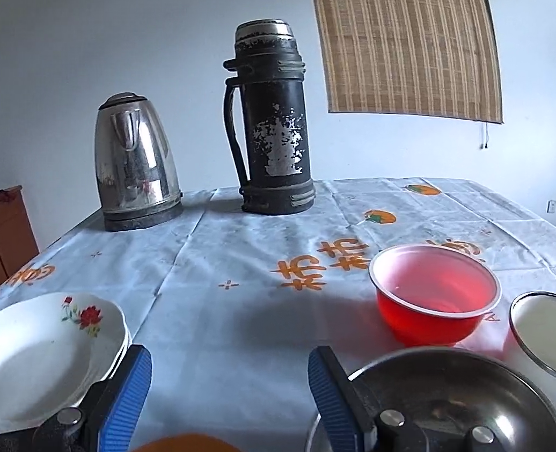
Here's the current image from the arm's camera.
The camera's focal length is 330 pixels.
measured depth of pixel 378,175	1860 mm.
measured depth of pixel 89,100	1687 mm.
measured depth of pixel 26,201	1915 mm.
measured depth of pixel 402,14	1547 mm.
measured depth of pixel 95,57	1592 mm.
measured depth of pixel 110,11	1491 mm.
